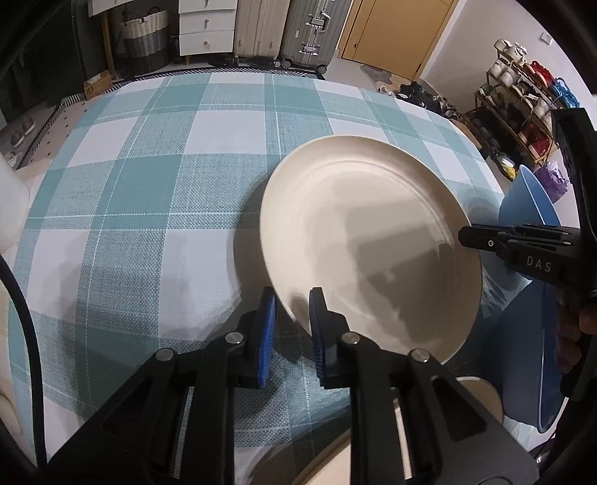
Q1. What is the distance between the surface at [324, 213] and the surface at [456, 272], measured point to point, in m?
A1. 0.147 metres.

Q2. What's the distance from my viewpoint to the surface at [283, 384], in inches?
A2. 5.0 inches.

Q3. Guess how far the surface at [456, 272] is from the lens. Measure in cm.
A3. 18.0 centimetres.

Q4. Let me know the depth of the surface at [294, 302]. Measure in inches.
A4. 5.0 inches.

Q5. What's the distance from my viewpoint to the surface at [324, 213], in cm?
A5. 17.8 centimetres.

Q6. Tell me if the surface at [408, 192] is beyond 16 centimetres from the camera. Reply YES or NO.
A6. YES.

